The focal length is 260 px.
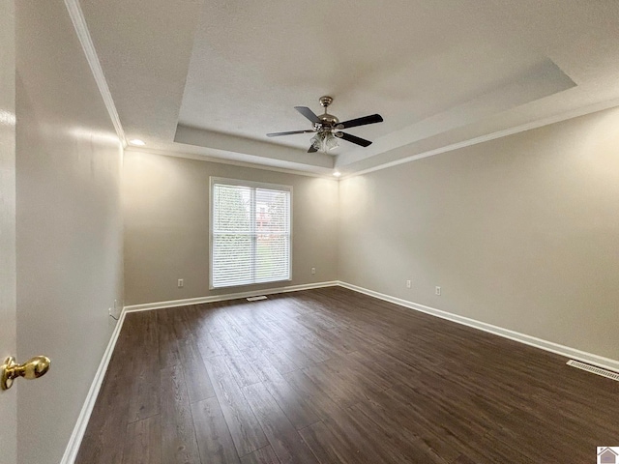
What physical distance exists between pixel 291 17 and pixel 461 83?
1838mm

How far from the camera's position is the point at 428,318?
3809 millimetres

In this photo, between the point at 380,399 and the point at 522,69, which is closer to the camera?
the point at 380,399

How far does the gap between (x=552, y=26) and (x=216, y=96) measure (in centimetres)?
292

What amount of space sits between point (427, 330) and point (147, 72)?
4.06m

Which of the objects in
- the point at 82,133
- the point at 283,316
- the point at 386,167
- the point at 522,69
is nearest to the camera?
the point at 82,133

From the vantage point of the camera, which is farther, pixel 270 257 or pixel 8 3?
pixel 270 257

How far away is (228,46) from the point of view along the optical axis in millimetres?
2100

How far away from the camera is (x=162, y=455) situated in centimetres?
147

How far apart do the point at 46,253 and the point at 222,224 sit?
345cm

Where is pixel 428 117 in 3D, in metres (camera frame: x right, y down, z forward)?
(1.57, -1.50, 3.38)

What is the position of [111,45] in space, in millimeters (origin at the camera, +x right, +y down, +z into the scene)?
(-1382, -1301, 1796)

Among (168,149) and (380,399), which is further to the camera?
(168,149)

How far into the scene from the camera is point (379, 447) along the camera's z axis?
5.08 feet

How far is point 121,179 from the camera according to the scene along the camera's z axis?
351 centimetres

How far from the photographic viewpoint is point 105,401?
1.91 meters

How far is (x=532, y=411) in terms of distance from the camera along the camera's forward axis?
186 cm

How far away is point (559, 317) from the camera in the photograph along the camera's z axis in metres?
2.77

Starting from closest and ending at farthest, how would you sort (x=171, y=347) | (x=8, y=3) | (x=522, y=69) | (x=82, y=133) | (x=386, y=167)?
1. (x=8, y=3)
2. (x=82, y=133)
3. (x=522, y=69)
4. (x=171, y=347)
5. (x=386, y=167)

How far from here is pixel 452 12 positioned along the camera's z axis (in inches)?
69.1

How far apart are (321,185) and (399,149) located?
7.01 feet

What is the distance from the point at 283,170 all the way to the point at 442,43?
138 inches

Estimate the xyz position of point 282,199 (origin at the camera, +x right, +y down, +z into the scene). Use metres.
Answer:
(-0.54, -0.66, 5.24)
